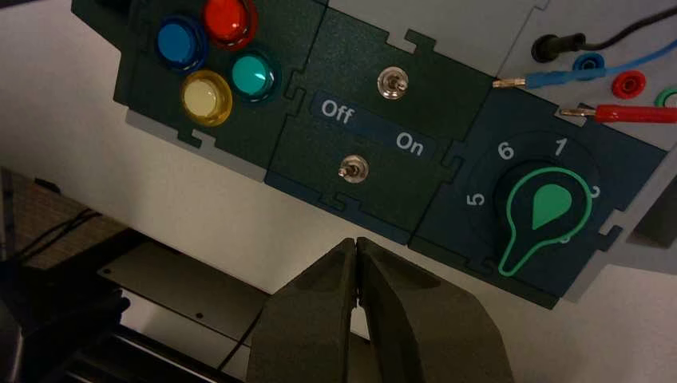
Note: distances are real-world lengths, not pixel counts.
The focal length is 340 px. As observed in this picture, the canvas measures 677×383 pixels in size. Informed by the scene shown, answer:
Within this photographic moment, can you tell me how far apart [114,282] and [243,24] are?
16.99 inches

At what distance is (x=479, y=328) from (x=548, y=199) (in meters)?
0.13

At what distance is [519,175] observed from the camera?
177mm

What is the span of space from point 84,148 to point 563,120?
0.39 metres

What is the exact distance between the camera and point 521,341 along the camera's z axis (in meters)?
0.31

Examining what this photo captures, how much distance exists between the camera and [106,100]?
0.31 metres

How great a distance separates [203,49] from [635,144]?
0.797 ft

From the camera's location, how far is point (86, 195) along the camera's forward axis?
0.34 metres

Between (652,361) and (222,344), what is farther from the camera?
(222,344)

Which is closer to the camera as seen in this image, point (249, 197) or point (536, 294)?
point (536, 294)

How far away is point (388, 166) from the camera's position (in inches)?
7.89

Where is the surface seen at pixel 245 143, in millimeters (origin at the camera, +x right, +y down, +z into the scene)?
(-54, -31, 209)

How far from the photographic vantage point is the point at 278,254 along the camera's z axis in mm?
324

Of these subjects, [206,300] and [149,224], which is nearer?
[149,224]

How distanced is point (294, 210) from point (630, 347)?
0.33 meters

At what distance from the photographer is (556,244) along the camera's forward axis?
0.649ft

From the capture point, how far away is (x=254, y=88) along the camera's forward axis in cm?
19.0

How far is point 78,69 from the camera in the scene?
30.5 cm

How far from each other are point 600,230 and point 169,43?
26.8 cm

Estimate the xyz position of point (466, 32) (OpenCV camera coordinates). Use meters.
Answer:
(0.070, -0.084, 0.176)

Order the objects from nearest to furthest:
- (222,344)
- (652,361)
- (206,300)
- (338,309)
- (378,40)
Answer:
(338,309), (378,40), (652,361), (222,344), (206,300)

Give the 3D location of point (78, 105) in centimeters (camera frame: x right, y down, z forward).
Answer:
(-23.7, -8.2, 31.3)

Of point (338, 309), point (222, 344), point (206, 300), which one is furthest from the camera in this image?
point (206, 300)
